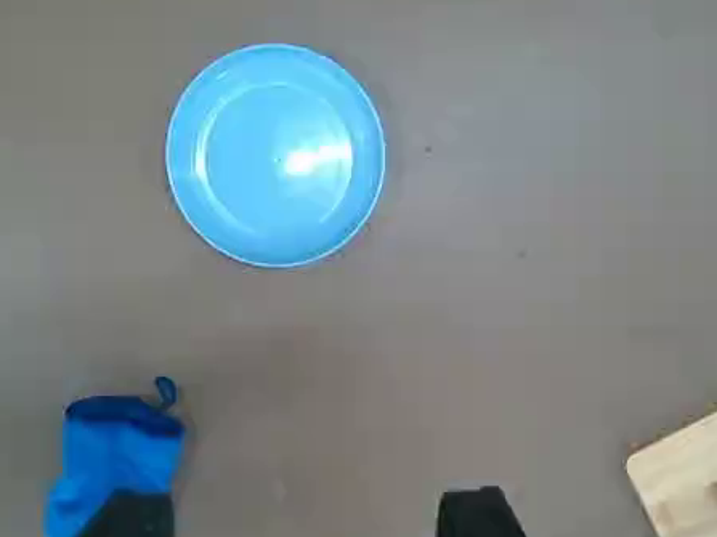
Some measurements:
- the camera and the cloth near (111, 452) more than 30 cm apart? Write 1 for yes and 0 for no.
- 1
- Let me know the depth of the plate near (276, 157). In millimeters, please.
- 581 mm
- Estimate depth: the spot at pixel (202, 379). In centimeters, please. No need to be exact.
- 61 cm
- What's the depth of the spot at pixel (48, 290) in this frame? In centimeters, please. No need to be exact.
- 59 cm
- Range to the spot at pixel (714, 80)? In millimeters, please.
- 596 mm
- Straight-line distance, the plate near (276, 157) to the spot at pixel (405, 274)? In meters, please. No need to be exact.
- 0.16 m
